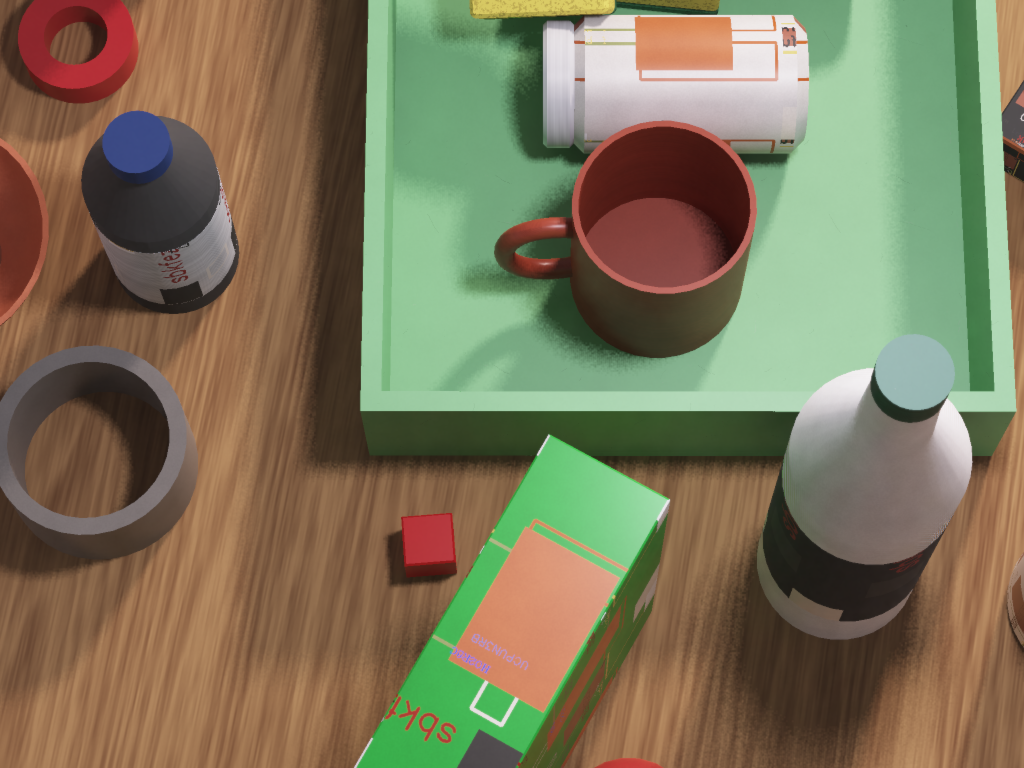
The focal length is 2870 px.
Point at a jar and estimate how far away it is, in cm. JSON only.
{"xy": [677, 78], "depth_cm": 137.1}
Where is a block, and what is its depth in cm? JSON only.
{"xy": [429, 545], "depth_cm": 134.9}
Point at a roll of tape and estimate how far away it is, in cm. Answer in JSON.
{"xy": [88, 74], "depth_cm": 142.8}
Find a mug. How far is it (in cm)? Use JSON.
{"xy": [650, 235], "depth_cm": 141.3}
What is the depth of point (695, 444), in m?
1.37
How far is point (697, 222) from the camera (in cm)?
141.4
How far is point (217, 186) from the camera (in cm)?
132.5
